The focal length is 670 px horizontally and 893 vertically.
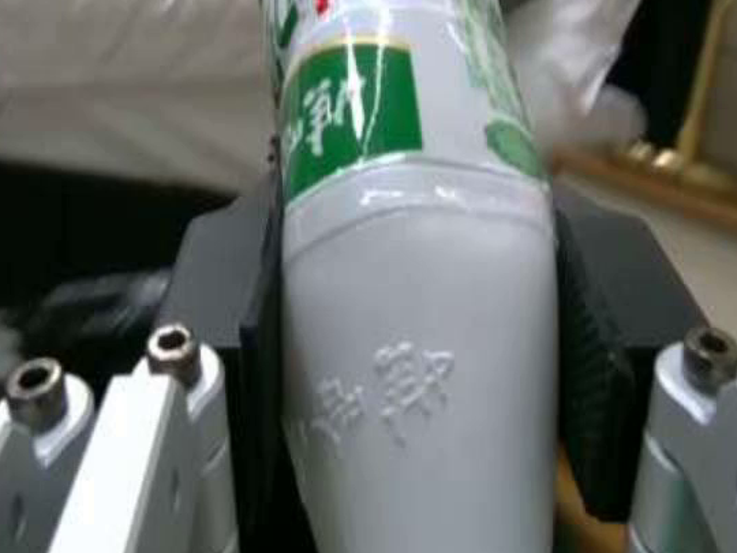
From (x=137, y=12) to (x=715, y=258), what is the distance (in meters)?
0.666

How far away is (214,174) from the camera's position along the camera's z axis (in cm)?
73.6

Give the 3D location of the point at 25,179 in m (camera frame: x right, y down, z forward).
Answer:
(-0.345, -0.073, 0.657)

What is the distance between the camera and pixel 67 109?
640 millimetres

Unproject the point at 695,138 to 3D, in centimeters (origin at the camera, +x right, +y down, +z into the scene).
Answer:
(46.6, -14.8, 94.7)

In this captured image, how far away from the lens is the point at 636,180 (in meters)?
0.853

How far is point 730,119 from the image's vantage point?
1.068m

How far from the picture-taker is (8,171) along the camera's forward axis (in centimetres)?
64.8

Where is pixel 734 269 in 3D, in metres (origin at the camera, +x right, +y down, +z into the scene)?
(0.415, -0.006, 0.758)

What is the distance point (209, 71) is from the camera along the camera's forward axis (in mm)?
689

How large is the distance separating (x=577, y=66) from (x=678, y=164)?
209mm

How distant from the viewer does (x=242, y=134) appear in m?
0.738

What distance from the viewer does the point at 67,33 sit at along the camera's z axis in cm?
60.8

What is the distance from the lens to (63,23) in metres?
0.603
